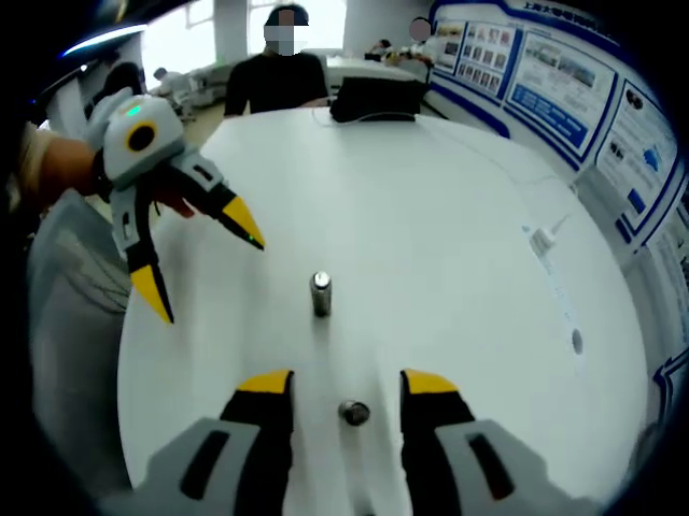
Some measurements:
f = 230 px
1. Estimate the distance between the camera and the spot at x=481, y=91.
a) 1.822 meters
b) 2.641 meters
a
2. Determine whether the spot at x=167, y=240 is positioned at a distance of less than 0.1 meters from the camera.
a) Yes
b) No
b
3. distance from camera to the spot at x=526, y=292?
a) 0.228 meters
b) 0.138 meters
a
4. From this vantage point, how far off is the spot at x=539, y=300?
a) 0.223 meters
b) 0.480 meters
a
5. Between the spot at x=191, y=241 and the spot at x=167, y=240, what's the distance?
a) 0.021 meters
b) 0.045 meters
b
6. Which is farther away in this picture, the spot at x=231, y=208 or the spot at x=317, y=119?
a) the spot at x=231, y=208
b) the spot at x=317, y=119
b
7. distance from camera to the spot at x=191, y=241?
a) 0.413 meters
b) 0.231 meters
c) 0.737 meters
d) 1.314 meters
b
